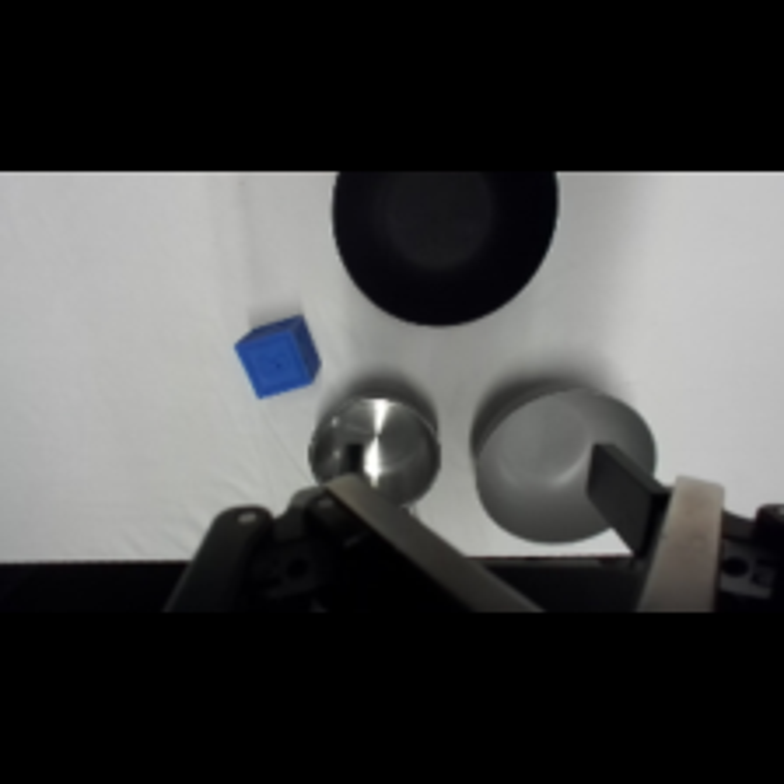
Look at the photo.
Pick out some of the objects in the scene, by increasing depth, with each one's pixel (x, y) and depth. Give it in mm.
blue cube: [278, 358], 390 mm
black bowl: [425, 246], 395 mm
gray bowl: [386, 442], 476 mm
gray bowl: [533, 463], 481 mm

